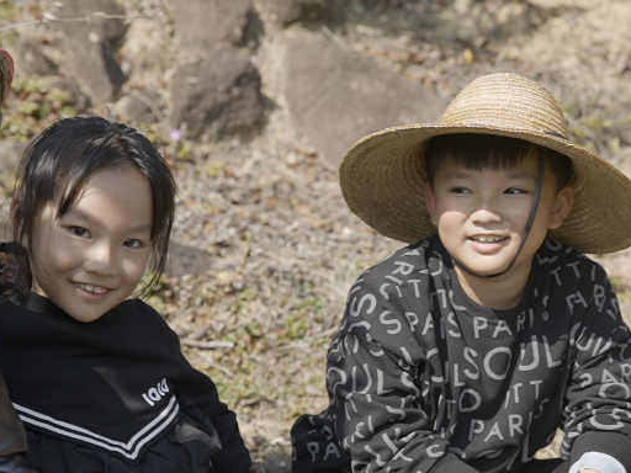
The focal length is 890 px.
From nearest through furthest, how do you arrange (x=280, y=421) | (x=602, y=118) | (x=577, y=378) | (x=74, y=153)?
(x=74, y=153), (x=577, y=378), (x=280, y=421), (x=602, y=118)

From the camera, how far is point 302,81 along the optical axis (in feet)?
18.6

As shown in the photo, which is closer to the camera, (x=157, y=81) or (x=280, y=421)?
(x=280, y=421)

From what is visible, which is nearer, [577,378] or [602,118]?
[577,378]

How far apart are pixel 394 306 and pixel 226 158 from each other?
2.73 meters

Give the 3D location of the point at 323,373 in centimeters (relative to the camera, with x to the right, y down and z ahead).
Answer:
(4, 61, 398)

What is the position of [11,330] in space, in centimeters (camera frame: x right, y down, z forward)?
(-78, 24, 232)

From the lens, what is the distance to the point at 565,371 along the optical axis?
9.41 feet

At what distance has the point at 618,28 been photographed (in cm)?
711

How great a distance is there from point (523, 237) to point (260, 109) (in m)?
3.11

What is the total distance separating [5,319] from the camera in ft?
7.63

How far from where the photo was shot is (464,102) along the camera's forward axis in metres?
2.77

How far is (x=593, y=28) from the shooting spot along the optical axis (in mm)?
7090

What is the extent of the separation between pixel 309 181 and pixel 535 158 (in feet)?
8.62

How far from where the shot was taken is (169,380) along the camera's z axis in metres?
2.64

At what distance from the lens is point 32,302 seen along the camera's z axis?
7.84ft

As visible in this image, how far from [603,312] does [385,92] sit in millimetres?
2978

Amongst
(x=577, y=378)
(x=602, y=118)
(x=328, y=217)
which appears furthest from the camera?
(x=602, y=118)

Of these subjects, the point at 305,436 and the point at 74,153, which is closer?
the point at 74,153

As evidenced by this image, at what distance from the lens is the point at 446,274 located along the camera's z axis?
283cm

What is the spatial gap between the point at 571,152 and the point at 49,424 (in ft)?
5.38

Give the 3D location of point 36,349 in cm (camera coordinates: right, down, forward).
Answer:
(-73, 30, 237)

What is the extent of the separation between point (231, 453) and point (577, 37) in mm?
5275
